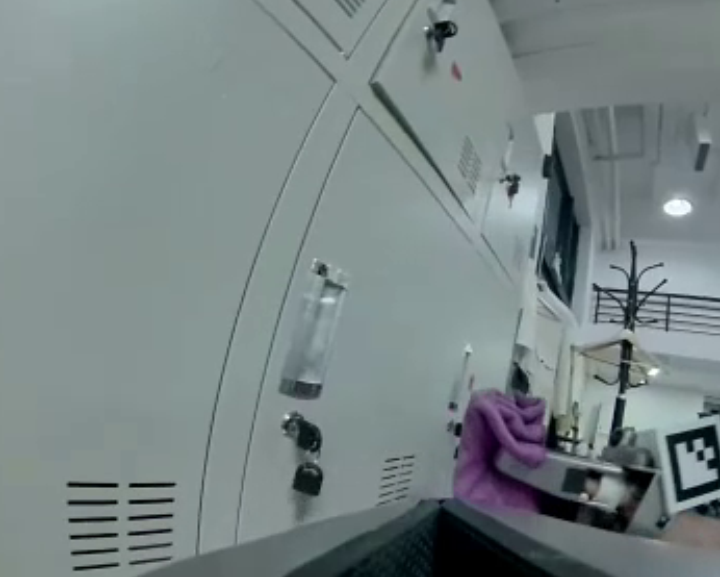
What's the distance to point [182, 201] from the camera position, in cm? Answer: 18.4 cm
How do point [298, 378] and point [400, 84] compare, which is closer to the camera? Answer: point [298, 378]
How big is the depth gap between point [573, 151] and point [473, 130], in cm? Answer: 348.8 cm
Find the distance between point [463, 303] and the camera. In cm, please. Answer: 45.6 cm
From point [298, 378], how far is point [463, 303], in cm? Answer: 29.7 cm
